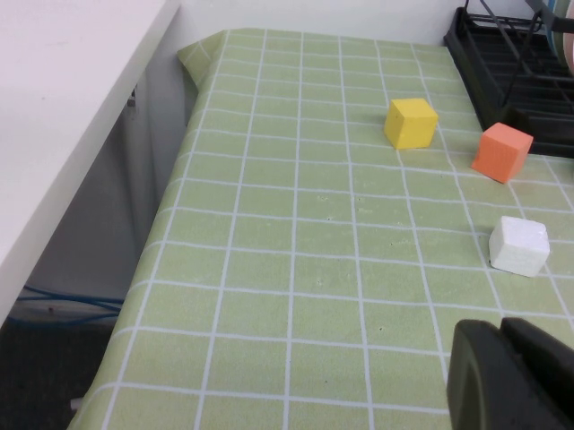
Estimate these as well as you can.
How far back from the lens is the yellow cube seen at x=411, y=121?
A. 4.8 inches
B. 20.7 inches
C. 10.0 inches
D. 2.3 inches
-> B.
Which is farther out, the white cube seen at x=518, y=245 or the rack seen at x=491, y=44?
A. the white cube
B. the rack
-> B.
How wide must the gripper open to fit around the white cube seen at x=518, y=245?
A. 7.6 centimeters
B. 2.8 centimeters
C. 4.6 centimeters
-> C.
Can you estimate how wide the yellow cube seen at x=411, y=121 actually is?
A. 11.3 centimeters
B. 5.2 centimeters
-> B.
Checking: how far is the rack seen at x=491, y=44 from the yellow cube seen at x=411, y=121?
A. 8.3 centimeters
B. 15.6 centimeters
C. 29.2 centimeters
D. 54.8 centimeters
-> C.
